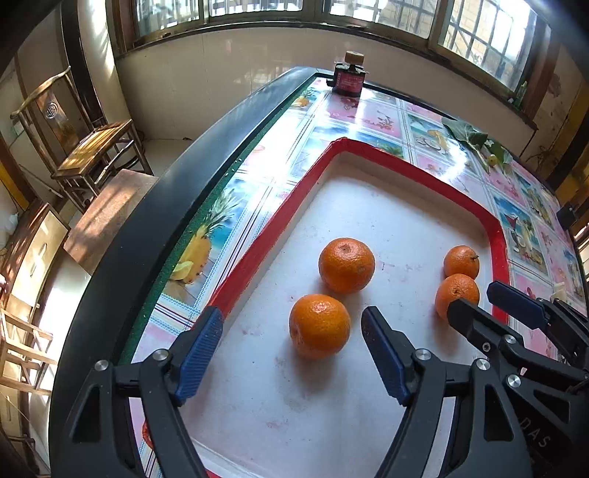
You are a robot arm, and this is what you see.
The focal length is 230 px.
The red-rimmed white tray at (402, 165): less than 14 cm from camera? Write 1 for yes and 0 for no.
0
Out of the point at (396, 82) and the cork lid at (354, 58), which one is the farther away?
The point at (396, 82) is farther.
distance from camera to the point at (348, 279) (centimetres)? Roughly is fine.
It's roughly 13 cm from the lens.
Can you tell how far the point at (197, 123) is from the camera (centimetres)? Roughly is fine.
The camera is 127 cm from the point at (197, 123).
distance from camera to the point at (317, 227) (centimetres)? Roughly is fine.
Its depth is about 17 cm.
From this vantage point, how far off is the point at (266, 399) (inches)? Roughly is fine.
Somewhere near 4 in.
